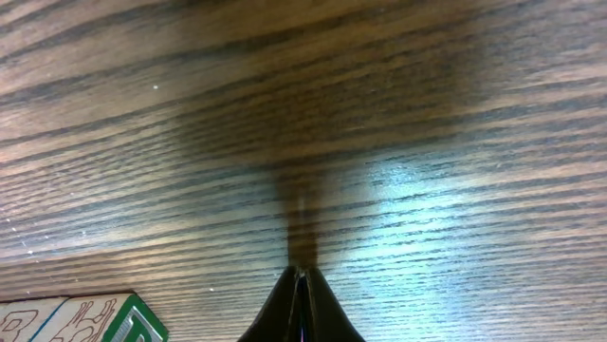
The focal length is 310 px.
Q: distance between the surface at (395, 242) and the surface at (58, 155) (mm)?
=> 98 mm
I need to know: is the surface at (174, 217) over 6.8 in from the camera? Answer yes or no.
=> no
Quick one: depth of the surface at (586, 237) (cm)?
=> 7.9 cm
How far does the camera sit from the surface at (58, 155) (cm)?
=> 8.4 cm
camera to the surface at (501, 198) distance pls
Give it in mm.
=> 76 mm
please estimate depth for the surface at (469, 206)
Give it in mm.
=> 78 mm
